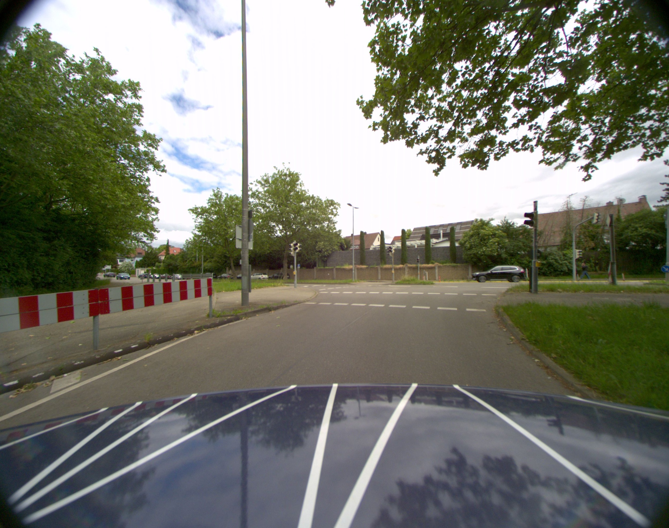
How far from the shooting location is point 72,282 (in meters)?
17.2

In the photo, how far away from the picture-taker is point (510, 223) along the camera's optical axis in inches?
1117

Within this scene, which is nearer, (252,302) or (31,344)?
(31,344)

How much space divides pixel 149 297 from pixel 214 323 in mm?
1867

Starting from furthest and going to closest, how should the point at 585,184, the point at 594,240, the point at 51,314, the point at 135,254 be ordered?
the point at 135,254 > the point at 594,240 > the point at 585,184 > the point at 51,314

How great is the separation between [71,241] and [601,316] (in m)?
27.7

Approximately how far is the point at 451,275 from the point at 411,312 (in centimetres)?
2767

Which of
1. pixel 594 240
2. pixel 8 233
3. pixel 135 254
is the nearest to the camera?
pixel 8 233

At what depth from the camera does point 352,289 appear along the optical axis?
15.6 m

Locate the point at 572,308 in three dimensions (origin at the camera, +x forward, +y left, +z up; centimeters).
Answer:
(571, -576, -103)

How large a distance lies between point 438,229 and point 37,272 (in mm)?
63858

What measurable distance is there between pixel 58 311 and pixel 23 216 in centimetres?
1630

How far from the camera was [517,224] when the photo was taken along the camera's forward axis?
28792 mm

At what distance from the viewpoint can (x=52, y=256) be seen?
14.6 m

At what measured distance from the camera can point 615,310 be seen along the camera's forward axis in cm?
575

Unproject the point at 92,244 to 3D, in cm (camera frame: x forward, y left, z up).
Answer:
(2088, 2161, 199)

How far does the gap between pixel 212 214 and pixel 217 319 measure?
35.5 meters

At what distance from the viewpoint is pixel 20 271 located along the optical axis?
40.2 feet

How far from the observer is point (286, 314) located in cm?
793

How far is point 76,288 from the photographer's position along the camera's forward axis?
17532mm

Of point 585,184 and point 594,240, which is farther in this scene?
point 594,240

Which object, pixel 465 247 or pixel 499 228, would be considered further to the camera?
pixel 465 247

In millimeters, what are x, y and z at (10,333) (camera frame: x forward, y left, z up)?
(3492, 4839, -996)
